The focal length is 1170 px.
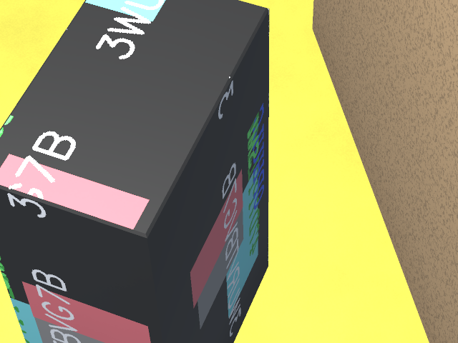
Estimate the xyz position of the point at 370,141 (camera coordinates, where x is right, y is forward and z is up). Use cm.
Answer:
(6.2, 51.6, 1.3)

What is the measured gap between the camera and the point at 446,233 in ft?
1.409

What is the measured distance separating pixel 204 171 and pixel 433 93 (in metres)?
0.097

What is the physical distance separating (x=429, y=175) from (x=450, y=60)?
0.063 metres

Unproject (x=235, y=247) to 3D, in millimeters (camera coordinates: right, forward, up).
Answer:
(2, 435, -28)

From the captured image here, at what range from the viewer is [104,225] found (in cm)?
33.2

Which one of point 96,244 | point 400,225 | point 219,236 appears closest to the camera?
point 96,244

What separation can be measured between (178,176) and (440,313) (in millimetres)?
163

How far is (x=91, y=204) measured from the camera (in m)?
0.334

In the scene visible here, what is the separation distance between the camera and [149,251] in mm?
334

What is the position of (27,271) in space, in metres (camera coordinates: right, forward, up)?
(-0.065, 0.376, -0.032)

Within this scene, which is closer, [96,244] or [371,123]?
[96,244]

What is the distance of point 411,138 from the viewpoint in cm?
45.1

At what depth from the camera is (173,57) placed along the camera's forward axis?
36.6cm

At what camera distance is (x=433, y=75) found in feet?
1.335

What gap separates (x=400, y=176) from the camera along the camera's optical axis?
0.478 m

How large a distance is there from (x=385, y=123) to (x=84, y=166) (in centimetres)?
17.9

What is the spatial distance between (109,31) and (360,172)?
196mm

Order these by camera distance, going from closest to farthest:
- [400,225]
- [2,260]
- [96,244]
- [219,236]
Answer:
[96,244], [2,260], [219,236], [400,225]

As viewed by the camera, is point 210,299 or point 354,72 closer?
point 210,299

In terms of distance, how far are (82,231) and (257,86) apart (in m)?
0.089

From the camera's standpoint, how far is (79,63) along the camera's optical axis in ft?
1.199

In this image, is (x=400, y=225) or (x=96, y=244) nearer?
(x=96, y=244)
